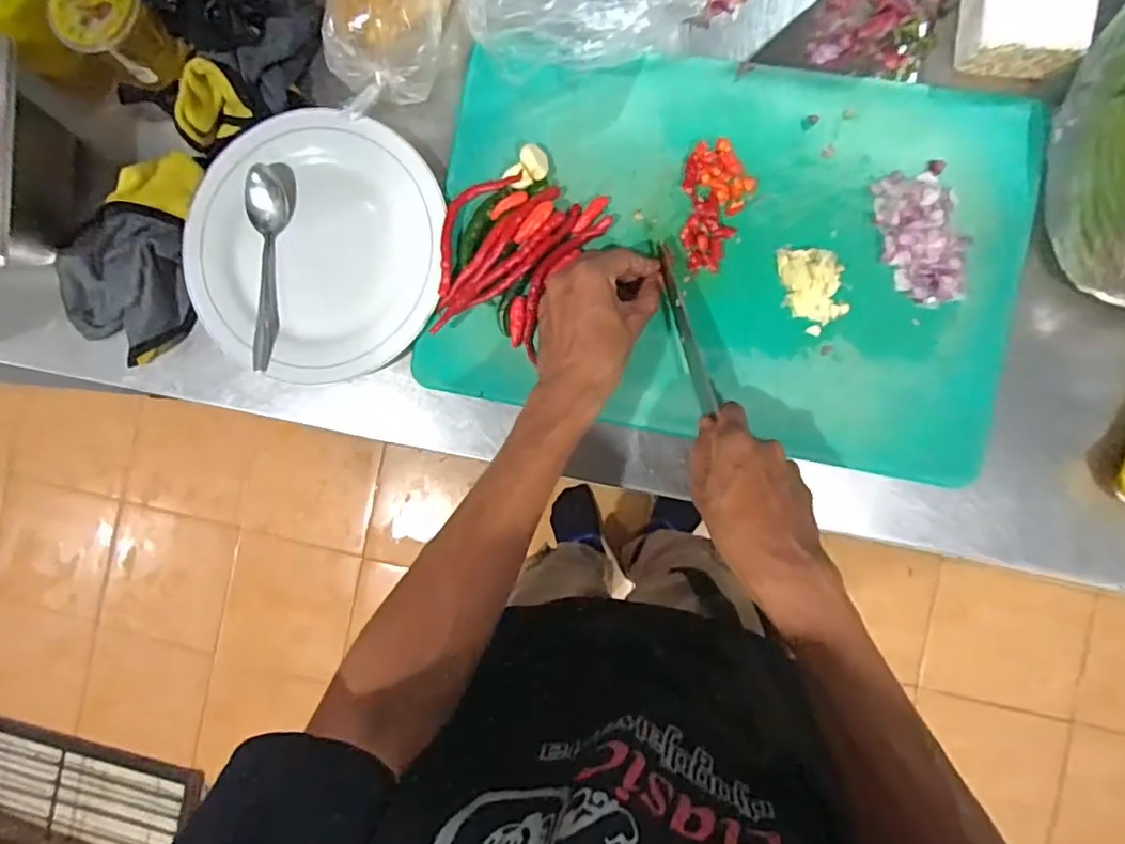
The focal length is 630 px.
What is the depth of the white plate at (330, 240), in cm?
52.7
